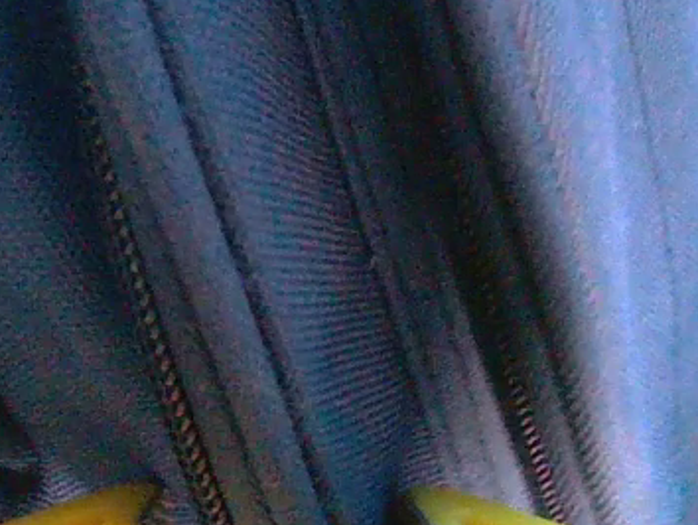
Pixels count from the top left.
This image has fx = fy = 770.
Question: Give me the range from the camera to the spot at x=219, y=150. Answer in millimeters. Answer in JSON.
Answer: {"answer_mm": 69}

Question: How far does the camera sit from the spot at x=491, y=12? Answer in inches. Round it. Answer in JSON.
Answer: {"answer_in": 3}

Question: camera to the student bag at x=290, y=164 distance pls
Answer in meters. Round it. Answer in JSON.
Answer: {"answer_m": 0.08}

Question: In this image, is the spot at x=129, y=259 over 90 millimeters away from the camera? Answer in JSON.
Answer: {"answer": false}

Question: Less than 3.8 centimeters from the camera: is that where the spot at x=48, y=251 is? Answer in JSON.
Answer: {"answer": false}

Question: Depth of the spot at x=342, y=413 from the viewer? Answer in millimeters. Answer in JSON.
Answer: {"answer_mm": 82}

